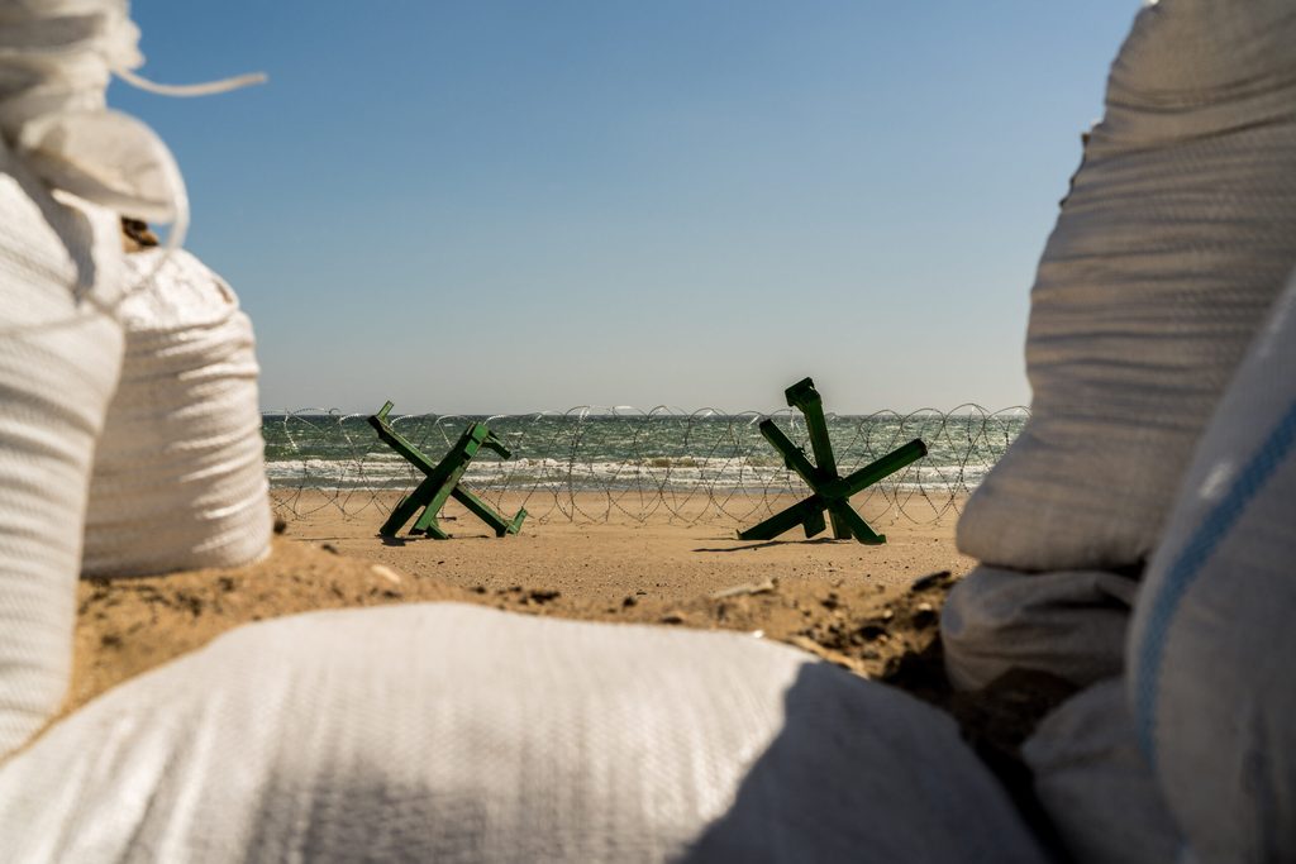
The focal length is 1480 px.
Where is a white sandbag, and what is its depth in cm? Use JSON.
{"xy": [180, 432], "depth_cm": 208.3}
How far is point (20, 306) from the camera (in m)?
1.747
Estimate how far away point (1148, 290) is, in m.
2.089
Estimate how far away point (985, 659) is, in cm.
217.4
